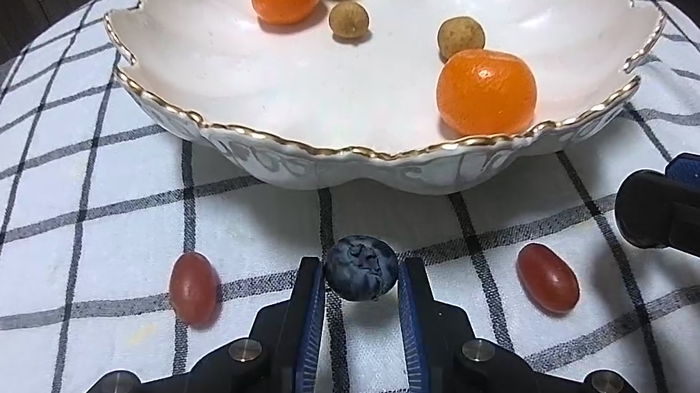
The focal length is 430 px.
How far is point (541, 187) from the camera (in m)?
0.178
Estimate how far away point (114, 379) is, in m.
0.065
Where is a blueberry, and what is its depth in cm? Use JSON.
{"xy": [363, 277], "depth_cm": 11.7}
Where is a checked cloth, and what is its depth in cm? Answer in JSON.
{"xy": [53, 218], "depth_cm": 18.1}
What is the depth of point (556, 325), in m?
0.138
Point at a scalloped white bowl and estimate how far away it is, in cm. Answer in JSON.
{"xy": [297, 148], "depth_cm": 11.5}
